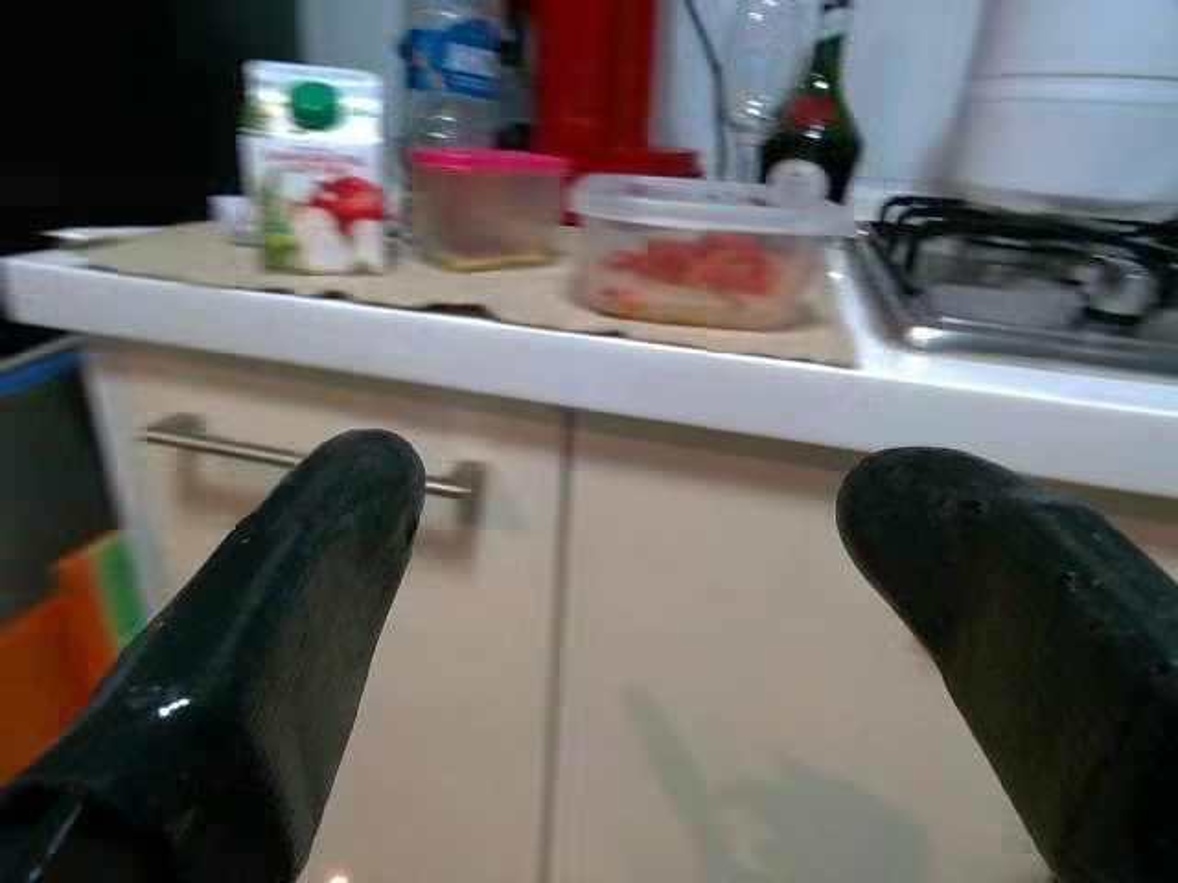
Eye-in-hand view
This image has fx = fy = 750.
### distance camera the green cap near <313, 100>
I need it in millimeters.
It's about 389 mm away.

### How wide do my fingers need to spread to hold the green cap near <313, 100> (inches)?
The green cap near <313, 100>: about 0.9 in.

